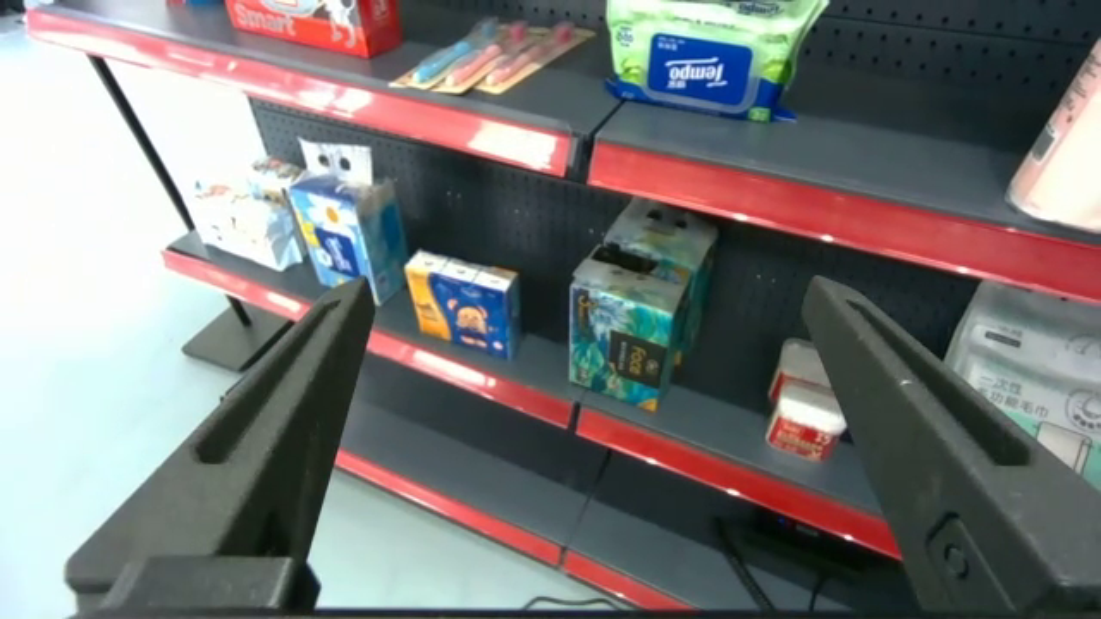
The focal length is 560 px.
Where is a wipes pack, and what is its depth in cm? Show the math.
Position in the image: (706, 52)
Endpoints: (615, 61), (793, 61)
Size in the image = 793 - 615 = 178 px
Actual size ≈ 16.6 cm
Depth = focal length · actual size / size in the image = 560 · 16.6 / 178 = 52.2 cm
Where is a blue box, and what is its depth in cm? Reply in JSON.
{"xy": [350, 217], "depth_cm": 82.2}
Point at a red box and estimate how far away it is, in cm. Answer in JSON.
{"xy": [327, 28], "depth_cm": 65.8}
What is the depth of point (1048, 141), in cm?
41.4
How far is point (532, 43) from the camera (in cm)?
67.2
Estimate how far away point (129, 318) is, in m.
1.63
